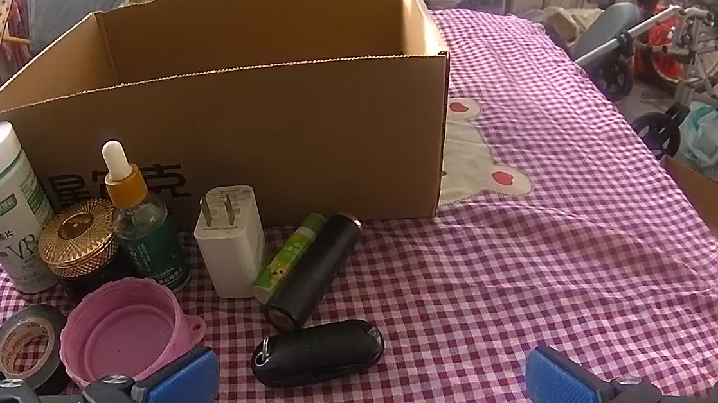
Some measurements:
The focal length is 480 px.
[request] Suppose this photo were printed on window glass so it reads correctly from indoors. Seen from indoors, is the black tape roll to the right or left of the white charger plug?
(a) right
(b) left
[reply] (b)
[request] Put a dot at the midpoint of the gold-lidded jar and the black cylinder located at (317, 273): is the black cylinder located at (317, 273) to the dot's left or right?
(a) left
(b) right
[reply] (b)
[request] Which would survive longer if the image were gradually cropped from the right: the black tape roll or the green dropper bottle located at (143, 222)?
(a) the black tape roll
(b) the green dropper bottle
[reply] (a)
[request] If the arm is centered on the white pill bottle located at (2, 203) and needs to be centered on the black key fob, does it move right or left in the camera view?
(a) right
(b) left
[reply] (a)
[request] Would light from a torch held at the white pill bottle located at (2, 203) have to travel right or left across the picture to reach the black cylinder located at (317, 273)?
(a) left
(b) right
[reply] (b)
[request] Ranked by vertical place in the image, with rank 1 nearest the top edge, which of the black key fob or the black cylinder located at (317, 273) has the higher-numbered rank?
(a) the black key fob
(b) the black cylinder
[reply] (a)
